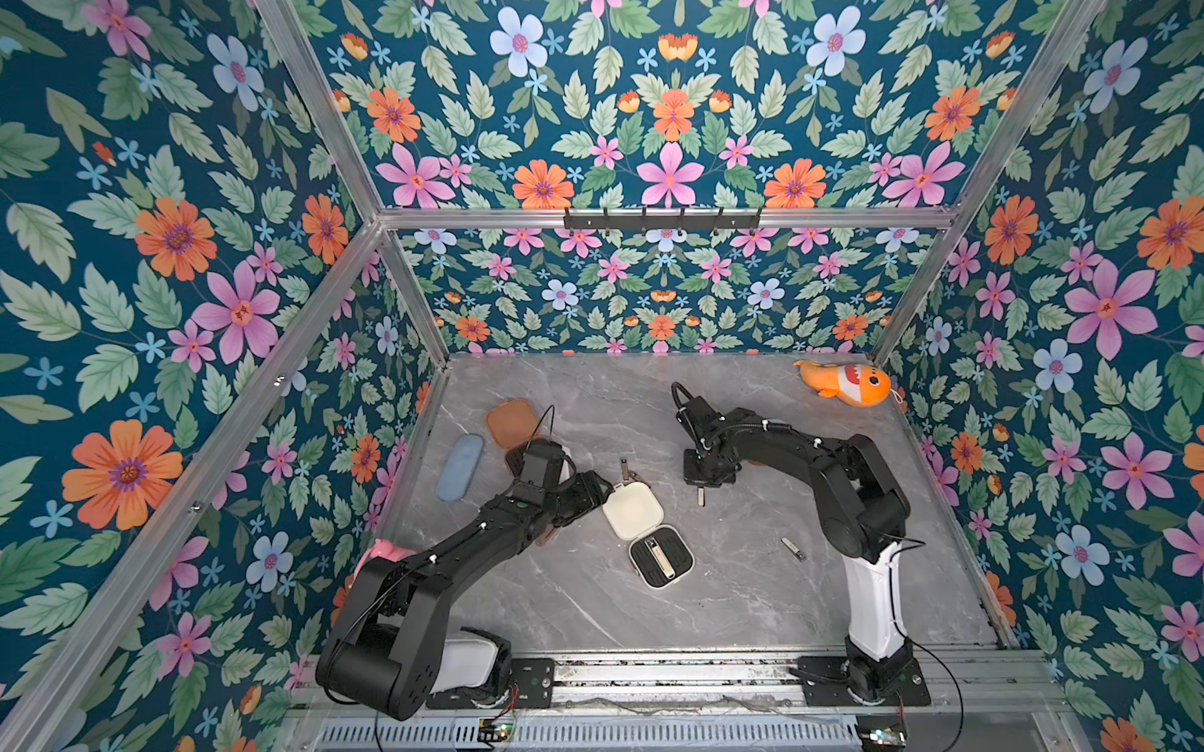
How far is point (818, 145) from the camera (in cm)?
84.9
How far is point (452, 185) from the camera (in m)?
0.91
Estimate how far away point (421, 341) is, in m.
1.18
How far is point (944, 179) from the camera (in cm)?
89.9
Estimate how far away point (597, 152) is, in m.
0.86
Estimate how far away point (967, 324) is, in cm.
94.9
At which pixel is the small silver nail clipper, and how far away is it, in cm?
(796, 552), 88.7 cm
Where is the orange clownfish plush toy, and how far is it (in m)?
(855, 383), 1.061 m
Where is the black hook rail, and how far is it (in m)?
(604, 221), 0.940 m
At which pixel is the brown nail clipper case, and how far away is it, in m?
(510, 423), 1.072 m
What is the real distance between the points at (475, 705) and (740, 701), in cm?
42.5
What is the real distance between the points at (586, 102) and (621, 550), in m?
0.82
